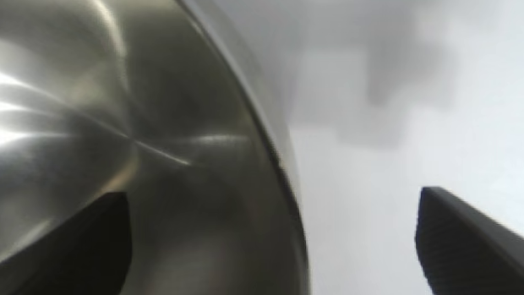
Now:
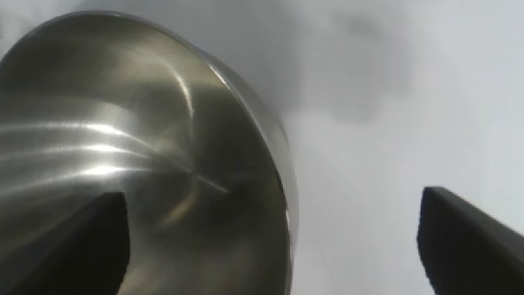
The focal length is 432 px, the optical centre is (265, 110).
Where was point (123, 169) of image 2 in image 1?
[25, 135]
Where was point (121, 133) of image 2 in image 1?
[12, 81]
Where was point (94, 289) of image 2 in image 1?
on the gripper
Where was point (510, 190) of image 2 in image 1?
out of view
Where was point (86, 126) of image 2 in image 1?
out of view
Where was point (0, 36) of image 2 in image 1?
out of view
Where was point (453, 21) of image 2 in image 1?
out of view
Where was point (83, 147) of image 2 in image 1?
out of view
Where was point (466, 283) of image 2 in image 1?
on the gripper
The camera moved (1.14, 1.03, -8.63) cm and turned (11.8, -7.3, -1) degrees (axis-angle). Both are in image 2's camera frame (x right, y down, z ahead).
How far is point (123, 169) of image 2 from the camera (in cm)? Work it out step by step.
Same point in image 1: (25, 135)
Lens distortion: small
Corrected for the turn = (25, 135) rotated by (-11.8, 7.3, 1) degrees = (85, 219)
Parallax in y = 219 - 169 = 50 px
Pixels from centre = 219 - 110 = 109 px
Depth = (focal length * move down - pixels from centre * move ahead) / parallax = (432 * 1.03 - 109 * (-8.63)) / 50 = (444.96 - (-940.67)) / 50 = 1385.63 / 50 = 27.7 cm
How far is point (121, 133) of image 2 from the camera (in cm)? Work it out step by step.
Same point in image 1: (12, 81)
Lens distortion: small
Corrected for the turn = (12, 81) rotated by (-11.8, 7.3, 1) degrees = (80, 166)
Parallax in x = 80 - 121 = -41 px
Pixels from centre = 80 - 265 = -185 px
Depth = (focal length * move right - pixels from centre * move ahead) / parallax = (432 * 1.14 - (-185) * (-8.63)) / (-41) = (492.48 - 1596.55) / (-41) = -1104.07 / (-41) = 26.9 cm
